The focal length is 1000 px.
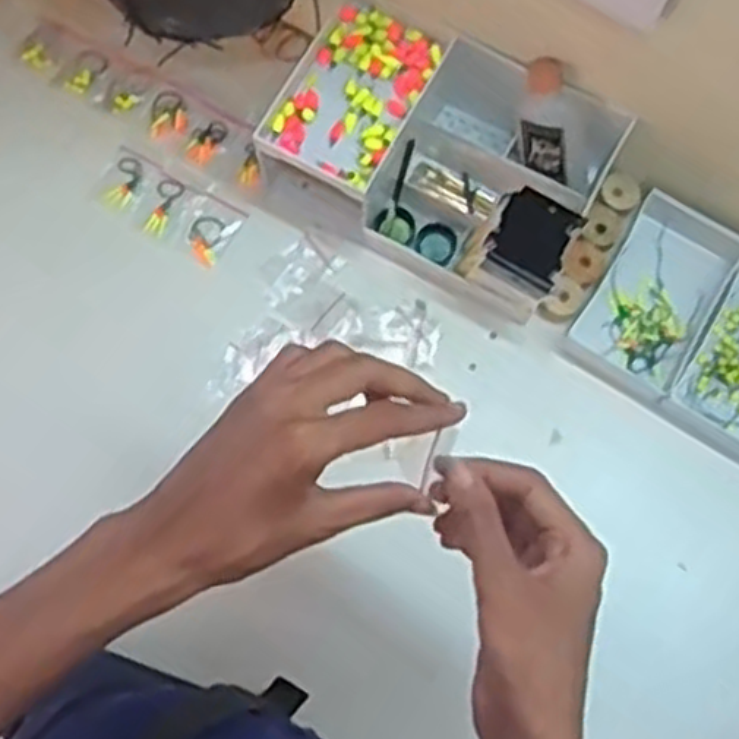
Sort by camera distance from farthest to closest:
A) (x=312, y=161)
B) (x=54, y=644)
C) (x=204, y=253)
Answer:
(x=204, y=253), (x=312, y=161), (x=54, y=644)

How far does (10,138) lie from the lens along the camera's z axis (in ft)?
2.550

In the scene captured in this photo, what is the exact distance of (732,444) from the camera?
2.394 feet

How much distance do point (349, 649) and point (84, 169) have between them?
1.398 ft

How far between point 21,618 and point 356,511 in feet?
0.508

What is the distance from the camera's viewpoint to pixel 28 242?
76.6cm

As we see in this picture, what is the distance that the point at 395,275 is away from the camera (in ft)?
2.480

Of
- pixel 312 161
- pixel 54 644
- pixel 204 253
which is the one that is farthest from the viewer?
pixel 204 253

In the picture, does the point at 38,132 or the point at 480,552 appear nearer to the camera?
the point at 480,552

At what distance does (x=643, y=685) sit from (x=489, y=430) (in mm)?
201

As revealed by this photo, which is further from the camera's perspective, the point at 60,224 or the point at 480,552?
the point at 60,224

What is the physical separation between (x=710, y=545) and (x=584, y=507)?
9.1 cm

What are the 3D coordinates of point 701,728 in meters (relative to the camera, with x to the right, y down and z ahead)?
(0.223, 0.239, 0.691)

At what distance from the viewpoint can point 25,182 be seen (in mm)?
773

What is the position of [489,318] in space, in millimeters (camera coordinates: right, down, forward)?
(91, -39, 751)

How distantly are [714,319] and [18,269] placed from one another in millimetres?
531

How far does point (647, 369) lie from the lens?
2.437 ft

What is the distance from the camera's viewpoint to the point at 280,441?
1.452 ft

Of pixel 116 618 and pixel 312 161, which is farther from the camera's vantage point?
pixel 312 161

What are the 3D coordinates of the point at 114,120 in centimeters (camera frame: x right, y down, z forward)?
(-20.2, -19.7, 77.9)

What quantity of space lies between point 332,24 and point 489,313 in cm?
24.4

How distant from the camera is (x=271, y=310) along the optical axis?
0.756 m

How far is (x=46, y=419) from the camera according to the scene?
0.756 meters
